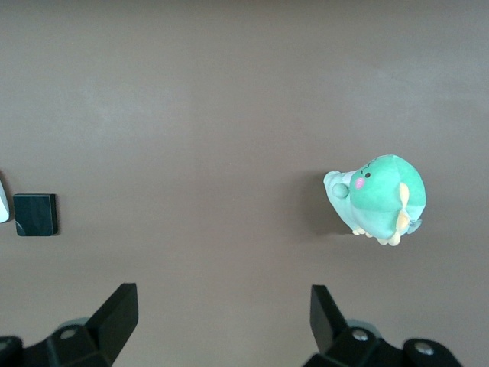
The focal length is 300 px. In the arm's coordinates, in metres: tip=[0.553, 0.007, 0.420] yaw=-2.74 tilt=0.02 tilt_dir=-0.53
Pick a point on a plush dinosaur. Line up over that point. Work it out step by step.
Plush dinosaur: pixel (377, 197)
Going straight down, the gripper lands at: (240, 192)
Gap right in the picture ≈ 0.195 m
Gap up in the picture ≈ 0.014 m
Picture right, in the arm's axes = (cos(yaw), sin(yaw)) = (cos(-2.74), sin(-2.74)) = (-0.920, -0.391)
Picture up, in the arm's axes = (-sin(yaw), cos(yaw)) = (0.391, -0.920)
Move = gap right × picture right + gap up × picture up = 0.195 × (-0.920, -0.391) + 0.014 × (0.391, -0.920) = (-0.174, -0.089) m
Target = tip + move = (0.553, 0.007) + (-0.174, -0.089) = (0.379, -0.082) m
Distance to move = √((-0.174)² + (-0.089)²) = 0.195 m
Lined up already (within 0.02 m)? 0.195 ≥ 0.02, so no
